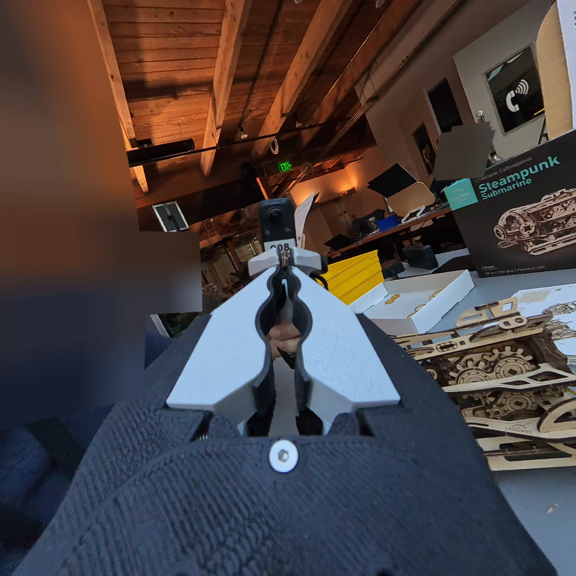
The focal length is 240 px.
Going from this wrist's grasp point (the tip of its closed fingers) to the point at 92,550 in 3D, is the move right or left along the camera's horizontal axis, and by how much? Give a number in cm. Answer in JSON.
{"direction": "left", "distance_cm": 3.0}

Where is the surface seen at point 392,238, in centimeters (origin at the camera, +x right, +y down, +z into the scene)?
(96.4, -45.6, 222.2)

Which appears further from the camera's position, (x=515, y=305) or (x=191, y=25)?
(x=191, y=25)

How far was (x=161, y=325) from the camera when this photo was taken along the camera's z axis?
61.4cm

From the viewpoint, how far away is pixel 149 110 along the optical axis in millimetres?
3205

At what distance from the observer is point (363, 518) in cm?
4.2

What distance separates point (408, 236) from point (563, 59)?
6.238 feet

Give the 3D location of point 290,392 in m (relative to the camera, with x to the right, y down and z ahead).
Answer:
(0.004, 0.156, 0.361)

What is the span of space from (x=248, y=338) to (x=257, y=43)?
13.806 feet

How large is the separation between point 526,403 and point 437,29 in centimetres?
542.7

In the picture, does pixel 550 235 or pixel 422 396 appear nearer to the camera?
pixel 422 396

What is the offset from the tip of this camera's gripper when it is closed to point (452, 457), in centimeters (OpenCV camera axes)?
(3.8, 5.1, -10.0)

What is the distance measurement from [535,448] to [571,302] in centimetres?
20.9

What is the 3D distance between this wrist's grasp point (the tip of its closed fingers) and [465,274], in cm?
38.6

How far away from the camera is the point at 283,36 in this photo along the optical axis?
3060 millimetres

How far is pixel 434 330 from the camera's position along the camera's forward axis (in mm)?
343

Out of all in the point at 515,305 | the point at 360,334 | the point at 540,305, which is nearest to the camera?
the point at 360,334

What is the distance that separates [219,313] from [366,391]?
0.06 m

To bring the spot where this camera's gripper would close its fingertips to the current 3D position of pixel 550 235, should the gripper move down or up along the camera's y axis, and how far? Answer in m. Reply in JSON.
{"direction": "up", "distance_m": 0.060}

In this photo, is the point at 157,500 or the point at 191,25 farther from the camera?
the point at 191,25

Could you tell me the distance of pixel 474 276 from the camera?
1.487 feet

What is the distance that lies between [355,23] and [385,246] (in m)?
3.44

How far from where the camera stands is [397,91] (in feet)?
13.96

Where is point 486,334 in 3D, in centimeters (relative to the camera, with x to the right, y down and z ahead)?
(13.4, 3.1, 16.2)

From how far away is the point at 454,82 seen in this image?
3609 millimetres

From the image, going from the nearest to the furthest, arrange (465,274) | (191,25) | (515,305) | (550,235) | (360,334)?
(360,334) < (515,305) < (550,235) < (465,274) < (191,25)

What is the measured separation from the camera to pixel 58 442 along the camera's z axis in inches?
7.88
